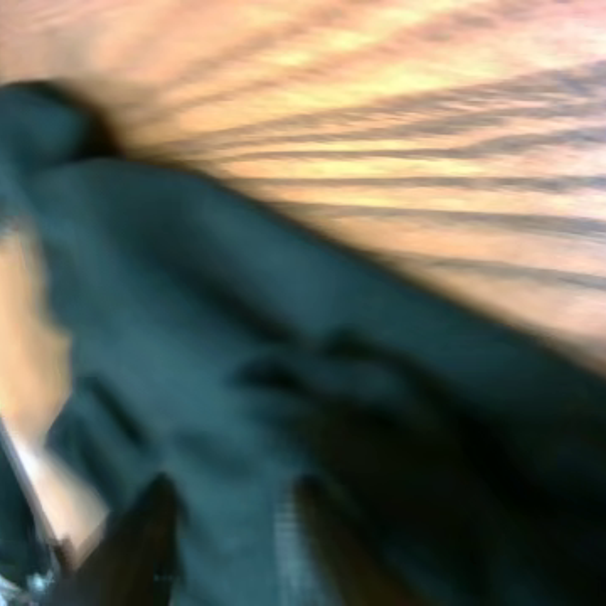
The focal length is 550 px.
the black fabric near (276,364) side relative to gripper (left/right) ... Right.
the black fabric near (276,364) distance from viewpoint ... 15 cm.
